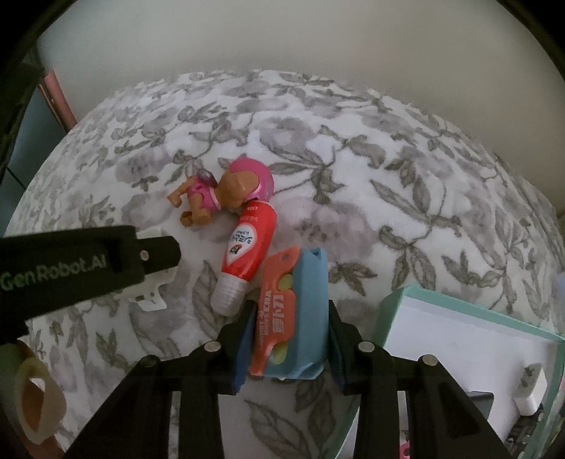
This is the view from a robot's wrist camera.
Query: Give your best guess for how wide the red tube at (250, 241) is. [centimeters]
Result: Something like 2.2 cm.
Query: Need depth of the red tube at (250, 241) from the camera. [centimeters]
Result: 13.0 cm from the camera.
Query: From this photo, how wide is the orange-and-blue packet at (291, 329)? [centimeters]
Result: Close to 3.5 cm.
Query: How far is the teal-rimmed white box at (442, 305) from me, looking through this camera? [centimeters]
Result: Roughly 10.7 cm from the viewpoint.
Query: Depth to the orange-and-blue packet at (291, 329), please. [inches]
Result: That's 3.7 in.
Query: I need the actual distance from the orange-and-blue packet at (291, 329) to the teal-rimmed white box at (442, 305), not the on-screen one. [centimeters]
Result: Around 9.6 cm.
